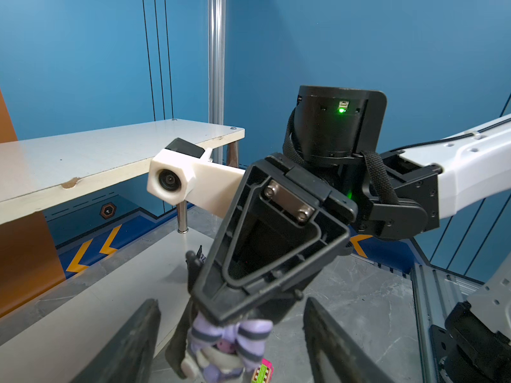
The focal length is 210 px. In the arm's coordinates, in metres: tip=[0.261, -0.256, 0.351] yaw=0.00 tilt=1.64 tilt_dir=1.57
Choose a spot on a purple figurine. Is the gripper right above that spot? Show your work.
Purple figurine: at (231, 334)
Where the gripper would land: (229, 311)
Offset right in the picture ~ 0.001 m
Offset up in the picture ~ -0.012 m
Picture right, in the arm's axes = (cos(yaw), sin(yaw)) = (cos(0.00), sin(0.00)) = (1.000, 0.000)
Picture up, in the arm's axes = (-sin(yaw), cos(yaw)) = (0.000, 1.000)
Move = offset right * picture right + offset up * picture up = 0.001 * (1.000, 0.000) + (-0.012) * (0.000, 1.000) = (0.001, -0.012) m
Goal = tip + move = (0.261, -0.256) + (0.001, -0.012) = (0.262, -0.268) m
Length of the move = sqrt(0.001**2 + (-0.012)**2) = 0.012 m
Lined up (within 0.02 m)? 0.012 < 0.02, so yes
